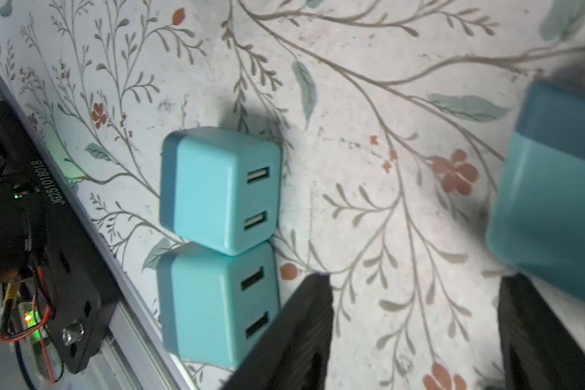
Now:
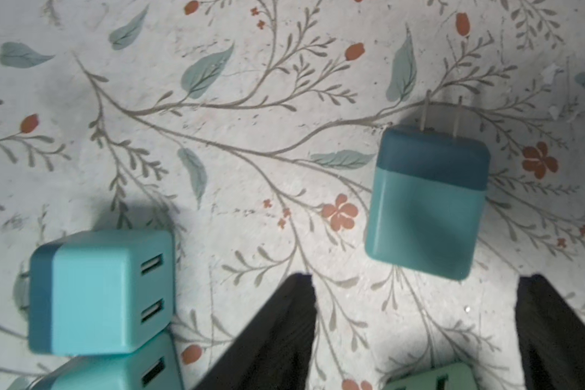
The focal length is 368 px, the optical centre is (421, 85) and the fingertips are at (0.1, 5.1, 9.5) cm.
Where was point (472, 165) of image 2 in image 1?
out of view
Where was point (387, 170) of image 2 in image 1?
[530, 138]
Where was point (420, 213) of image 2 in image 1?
[572, 207]
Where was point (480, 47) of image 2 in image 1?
out of view
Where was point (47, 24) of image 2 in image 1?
out of view
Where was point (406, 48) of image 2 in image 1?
out of view
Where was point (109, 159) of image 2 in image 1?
[235, 61]
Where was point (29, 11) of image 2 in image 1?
out of view
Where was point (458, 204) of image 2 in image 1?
out of view
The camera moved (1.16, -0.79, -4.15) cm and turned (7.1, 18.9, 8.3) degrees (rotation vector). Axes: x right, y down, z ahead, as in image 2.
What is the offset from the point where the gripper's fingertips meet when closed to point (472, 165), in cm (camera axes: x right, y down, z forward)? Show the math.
Match in image 1: out of view, so can't triangulate
Depth by eye ≈ 13.2 cm
Right of the camera ≈ 1.8 cm
Down from the camera ≈ 2.7 cm
Offset = (right, down, depth) - fingertips = (1.8, 2.7, 13.2) - (0.1, 5.1, 9.5) = (1.7, -2.4, 3.7) cm
Between the fingers? no
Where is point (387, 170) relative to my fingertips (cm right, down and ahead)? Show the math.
Match in image 1: (530, 138)
Lens distortion: small
Without the rotation = (530, 138) rotated by (-7.1, -18.9, -8.3) degrees = (416, 175)
Disparity in x = 416 - 387 = 29 px
Pixels from centre = 416 - 421 = -5 px
Depth = (focal length × move right - pixels from centre × move ahead) / disparity = (368 × 1.16 - (-5) × (-4.15)) / 29 = (426.88 - 20.75) / 29 = 406.13 / 29 = 14.0 cm
Right of the camera ≈ -1.3 cm
Down from the camera ≈ 3.0 cm
Offset = (right, down, depth) - fingertips = (-1.3, 3.0, 14.0) - (0.1, 5.1, 9.5) = (-1.4, -2.1, 4.5) cm
Between the fingers? no
